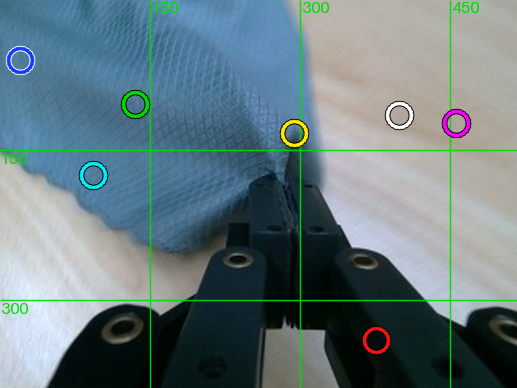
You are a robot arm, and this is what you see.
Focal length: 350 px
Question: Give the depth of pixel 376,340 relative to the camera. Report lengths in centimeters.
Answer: approx. 5.4 cm

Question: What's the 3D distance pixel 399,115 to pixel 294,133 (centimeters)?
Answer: approx. 6.1 cm

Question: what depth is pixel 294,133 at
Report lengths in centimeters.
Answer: approx. 12.0 cm

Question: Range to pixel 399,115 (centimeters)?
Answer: approx. 15.4 cm

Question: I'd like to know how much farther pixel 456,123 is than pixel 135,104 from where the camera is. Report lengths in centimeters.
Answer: approx. 3.7 cm

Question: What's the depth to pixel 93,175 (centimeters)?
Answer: approx. 11.3 cm

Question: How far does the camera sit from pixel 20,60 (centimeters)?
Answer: approx. 13.0 cm

